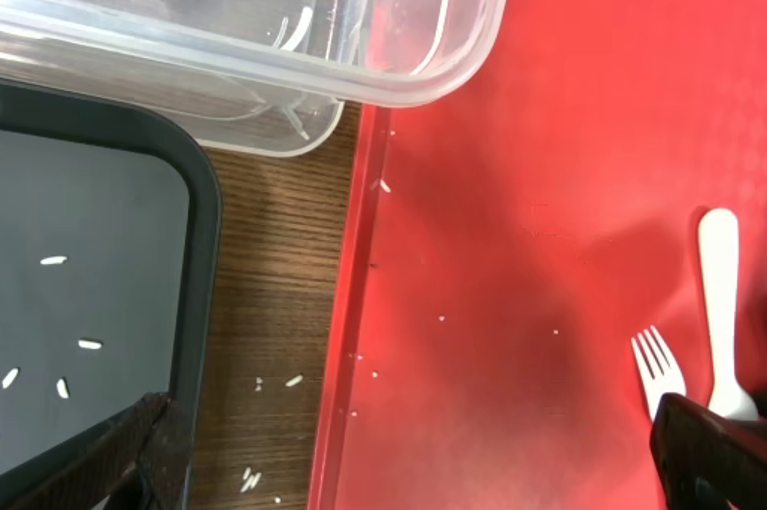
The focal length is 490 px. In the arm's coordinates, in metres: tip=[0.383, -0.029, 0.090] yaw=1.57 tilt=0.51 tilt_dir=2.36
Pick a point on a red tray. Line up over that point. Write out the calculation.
Red tray: at (661, 103)
Spot straight below the gripper: (321, 307)
Offset right in the image: about 0.167 m
Offset up in the image: about 0.092 m
Image right, in the arm's axes = (cos(yaw), sin(yaw)) = (cos(1.57), sin(1.57)) = (0.001, 1.000)
Image up, in the arm's axes = (-sin(yaw), cos(yaw)) = (-1.000, 0.001)
Move = offset right * image right + offset up * image up = 0.167 * (0.001, 1.000) + 0.092 * (-1.000, 0.001) = (-0.092, 0.167) m
Target = tip + move = (0.383, -0.029) + (-0.092, 0.167) = (0.291, 0.138) m
Distance to move = sqrt((-0.092)^2 + 0.167^2) = 0.191 m
Lined up already (within 0.02 m)? 0.191 >= 0.02, so no
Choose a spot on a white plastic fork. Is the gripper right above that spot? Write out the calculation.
White plastic fork: at (661, 378)
Spot straight below the gripper: (321, 307)
Offset right in the image: about 0.177 m
Offset up in the image: about -0.050 m
Image right, in the arm's axes = (cos(yaw), sin(yaw)) = (cos(1.57), sin(1.57)) = (0.001, 1.000)
Image up, in the arm's axes = (-sin(yaw), cos(yaw)) = (-1.000, 0.001)
Move = offset right * image right + offset up * image up = 0.177 * (0.001, 1.000) + (-0.050) * (-1.000, 0.001) = (0.050, 0.177) m
Target = tip + move = (0.383, -0.029) + (0.050, 0.177) = (0.433, 0.148) m
Distance to move = sqrt(0.050^2 + 0.177^2) = 0.184 m
Lined up (within 0.02 m)? 0.184 >= 0.02, so no
